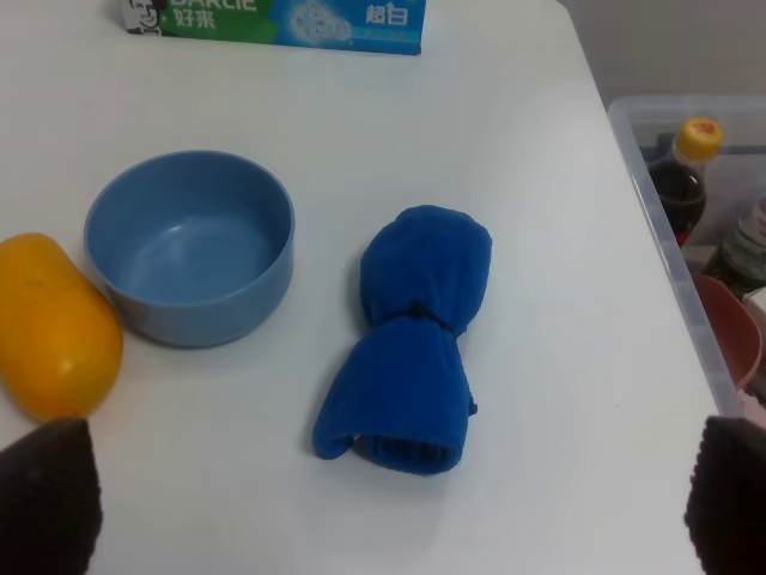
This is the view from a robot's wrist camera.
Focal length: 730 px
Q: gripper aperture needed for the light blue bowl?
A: 0.109 m
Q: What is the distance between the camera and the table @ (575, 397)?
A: 0.422 m
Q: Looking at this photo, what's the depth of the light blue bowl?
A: 0.457 m
